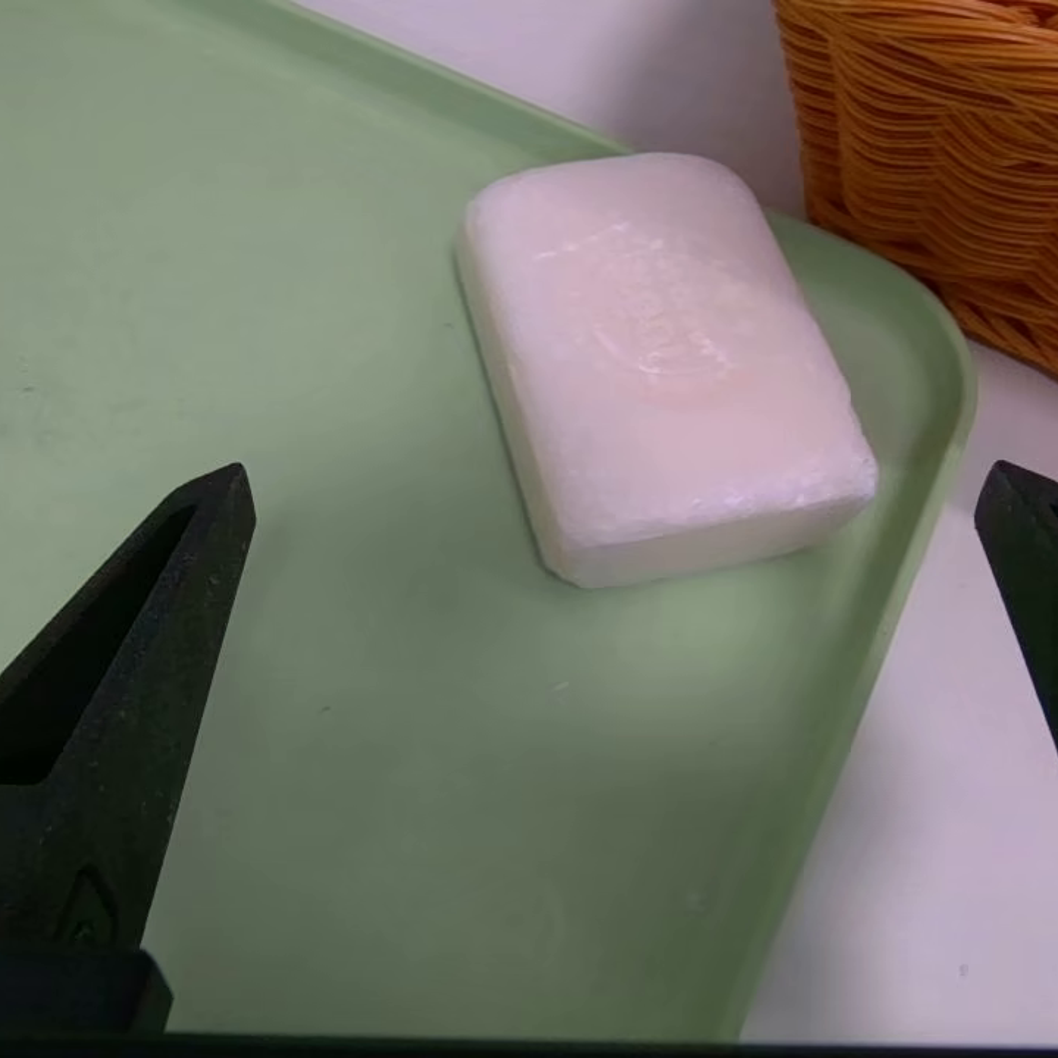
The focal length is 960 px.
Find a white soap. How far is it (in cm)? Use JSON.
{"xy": [688, 445], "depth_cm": 16.3}
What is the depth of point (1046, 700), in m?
0.103
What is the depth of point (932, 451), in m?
0.192
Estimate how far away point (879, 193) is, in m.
0.188
